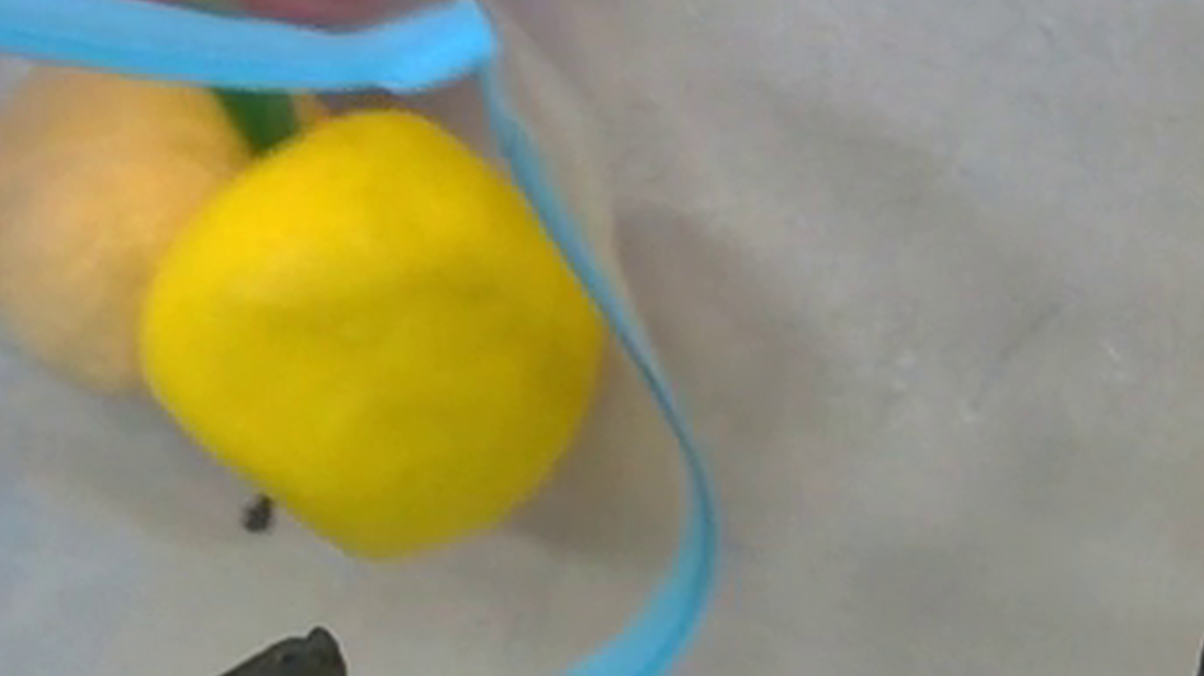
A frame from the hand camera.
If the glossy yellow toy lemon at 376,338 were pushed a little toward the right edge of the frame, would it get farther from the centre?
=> no
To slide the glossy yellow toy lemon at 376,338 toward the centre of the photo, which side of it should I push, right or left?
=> left
